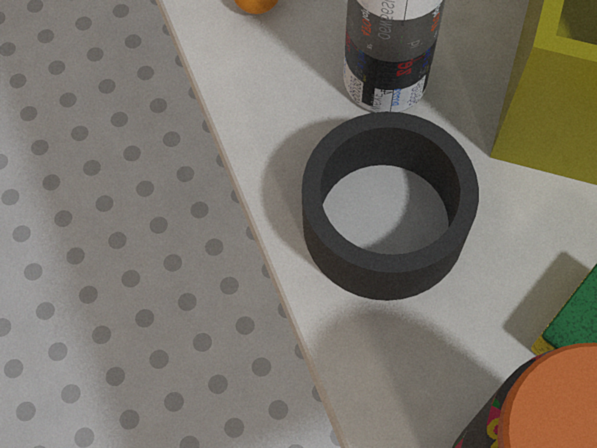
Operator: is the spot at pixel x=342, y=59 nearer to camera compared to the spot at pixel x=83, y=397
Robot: yes
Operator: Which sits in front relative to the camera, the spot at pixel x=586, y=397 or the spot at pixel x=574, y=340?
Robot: The nearer one is the spot at pixel x=586, y=397.
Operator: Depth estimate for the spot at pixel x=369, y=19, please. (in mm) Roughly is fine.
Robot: Around 483 millimetres.
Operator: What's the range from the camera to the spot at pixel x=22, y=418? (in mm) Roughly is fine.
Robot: It's roughly 1137 millimetres from the lens.
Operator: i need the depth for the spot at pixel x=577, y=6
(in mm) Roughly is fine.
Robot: That's 595 millimetres.
